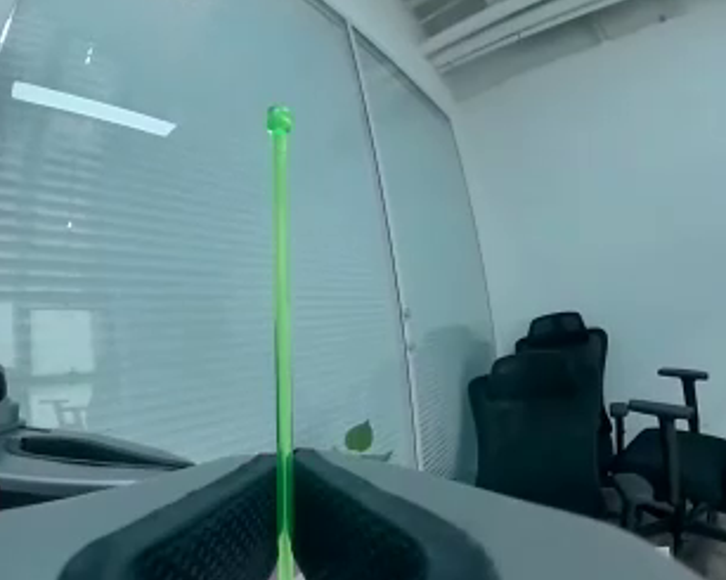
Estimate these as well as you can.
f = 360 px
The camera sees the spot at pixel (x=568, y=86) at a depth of 1.95 metres.
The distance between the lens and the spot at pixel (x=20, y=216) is 0.33 metres.
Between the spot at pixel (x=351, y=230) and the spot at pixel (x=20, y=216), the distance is 0.77 metres.
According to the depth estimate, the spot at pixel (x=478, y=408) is 1.40 metres from the camera.
